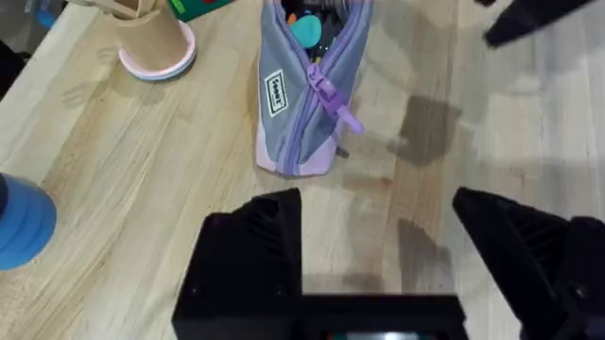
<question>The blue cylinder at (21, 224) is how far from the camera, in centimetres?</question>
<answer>The depth is 27.0 centimetres.</answer>
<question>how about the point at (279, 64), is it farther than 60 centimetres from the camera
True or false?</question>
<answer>False.</answer>
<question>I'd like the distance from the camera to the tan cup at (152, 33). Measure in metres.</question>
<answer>Around 0.317 metres.</answer>
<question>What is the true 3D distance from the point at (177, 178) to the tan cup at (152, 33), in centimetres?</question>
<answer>~13.6 centimetres</answer>
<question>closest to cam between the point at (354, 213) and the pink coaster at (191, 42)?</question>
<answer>The point at (354, 213) is nearer.</answer>
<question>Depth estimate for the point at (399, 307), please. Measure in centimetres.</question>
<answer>Its depth is about 12.2 centimetres.</answer>
